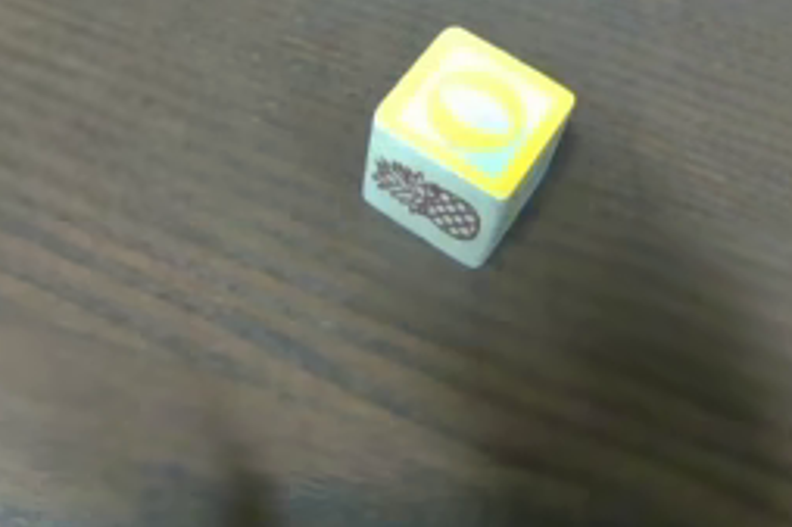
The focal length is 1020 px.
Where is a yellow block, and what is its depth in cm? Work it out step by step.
Location: (475, 107)
Endpoints: (410, 68), (539, 149)
Span in pixels = sqrt((539 - 410)^2 + (149 - 68)^2) = 152 px
Actual span: about 2.9 cm
Distance from the camera = focal length * actual span / span in pixels = 1020 * 2.9 / 152 = 19.5 cm
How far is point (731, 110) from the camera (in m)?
0.239
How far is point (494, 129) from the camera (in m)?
0.191
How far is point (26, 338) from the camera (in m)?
0.193
